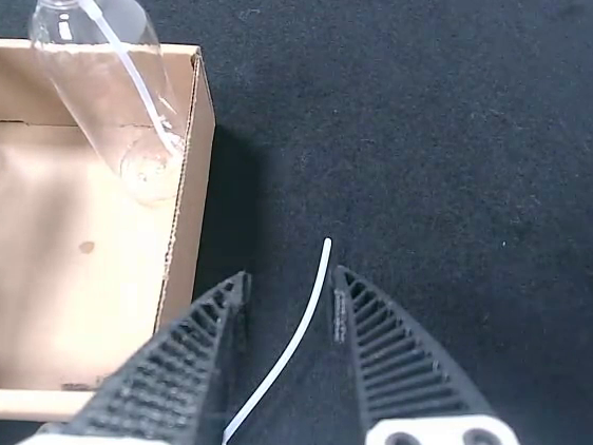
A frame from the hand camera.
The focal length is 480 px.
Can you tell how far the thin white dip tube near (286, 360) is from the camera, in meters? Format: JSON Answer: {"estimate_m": 0.20}
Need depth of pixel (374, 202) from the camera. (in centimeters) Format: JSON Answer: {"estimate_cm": 23}
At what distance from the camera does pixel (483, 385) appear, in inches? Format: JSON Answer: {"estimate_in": 7}
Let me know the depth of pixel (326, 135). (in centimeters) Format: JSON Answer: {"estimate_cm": 25}
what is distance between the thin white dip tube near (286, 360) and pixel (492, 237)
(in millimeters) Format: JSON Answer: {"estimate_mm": 107}
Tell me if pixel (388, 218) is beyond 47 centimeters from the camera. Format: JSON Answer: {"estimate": false}
